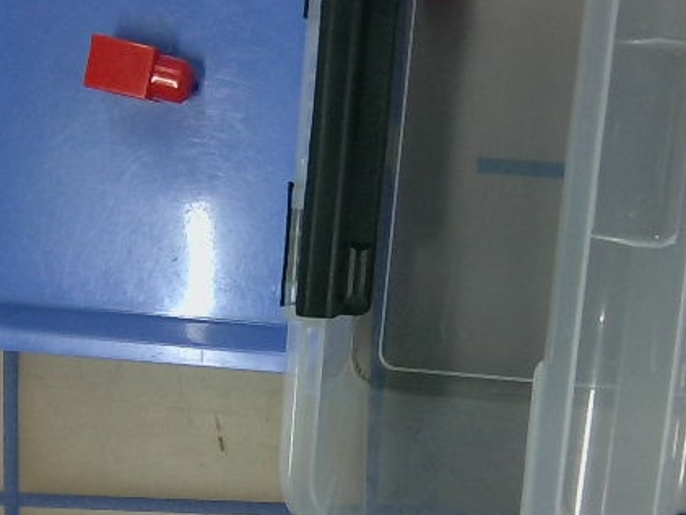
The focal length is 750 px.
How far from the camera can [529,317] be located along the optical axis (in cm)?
48.5

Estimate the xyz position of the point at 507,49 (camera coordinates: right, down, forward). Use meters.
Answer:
(0.103, -0.130, 0.463)

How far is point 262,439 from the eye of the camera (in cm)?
50.4

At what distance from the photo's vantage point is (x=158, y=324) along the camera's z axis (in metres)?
0.490

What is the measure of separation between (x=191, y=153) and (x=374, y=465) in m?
0.236

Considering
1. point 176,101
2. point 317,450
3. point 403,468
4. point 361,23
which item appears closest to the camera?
point 361,23

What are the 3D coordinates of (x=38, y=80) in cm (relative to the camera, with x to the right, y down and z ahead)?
(-18.9, -11.0, 47.9)

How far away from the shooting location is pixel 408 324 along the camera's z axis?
48.8 centimetres

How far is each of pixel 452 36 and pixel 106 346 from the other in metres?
0.288

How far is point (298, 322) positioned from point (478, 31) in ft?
0.802

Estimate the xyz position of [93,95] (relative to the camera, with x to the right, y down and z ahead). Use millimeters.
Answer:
(-155, -102, 479)

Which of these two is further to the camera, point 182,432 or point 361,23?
point 182,432

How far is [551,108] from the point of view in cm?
46.7

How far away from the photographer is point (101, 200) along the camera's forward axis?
19.17 inches

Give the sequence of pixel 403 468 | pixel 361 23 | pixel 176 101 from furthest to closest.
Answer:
pixel 403 468 → pixel 176 101 → pixel 361 23

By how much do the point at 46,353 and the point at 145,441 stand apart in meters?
0.086

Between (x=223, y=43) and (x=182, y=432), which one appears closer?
(x=223, y=43)

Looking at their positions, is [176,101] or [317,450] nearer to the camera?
[317,450]

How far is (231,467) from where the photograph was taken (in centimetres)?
50.8

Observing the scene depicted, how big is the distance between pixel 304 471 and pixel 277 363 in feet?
0.498

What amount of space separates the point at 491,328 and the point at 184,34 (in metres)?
0.270

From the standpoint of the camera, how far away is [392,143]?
1.548ft

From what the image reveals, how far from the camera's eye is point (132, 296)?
49.4 cm
